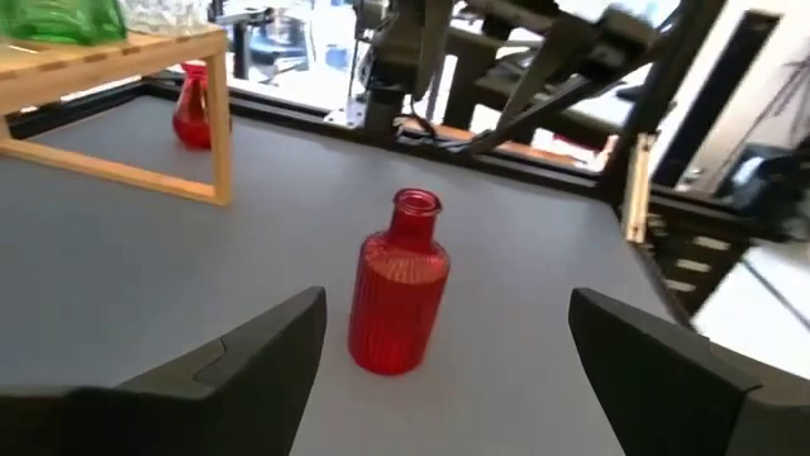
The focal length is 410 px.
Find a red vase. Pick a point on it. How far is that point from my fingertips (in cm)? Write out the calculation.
Where the fingertips would meet: at (446, 304), depth: about 11.0 cm
Red vase: at (403, 270), depth: about 24.7 cm
Ahead = object depth - fingertip depth = 24.7 - 11.0 = 13.7 cm
Right of the fingertips: about -1.4 cm
Down from the fingertips: about 0.4 cm
Distance = sqrt(ahead^2 + right^2 + down^2) = sqrt(13.7^2 + (-1.4)^2 + 0.4^2) = 13.8 cm
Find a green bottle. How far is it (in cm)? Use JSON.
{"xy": [82, 23], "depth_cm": 22.7}
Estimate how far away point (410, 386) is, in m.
0.283
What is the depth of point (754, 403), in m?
0.056
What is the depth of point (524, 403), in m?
0.291
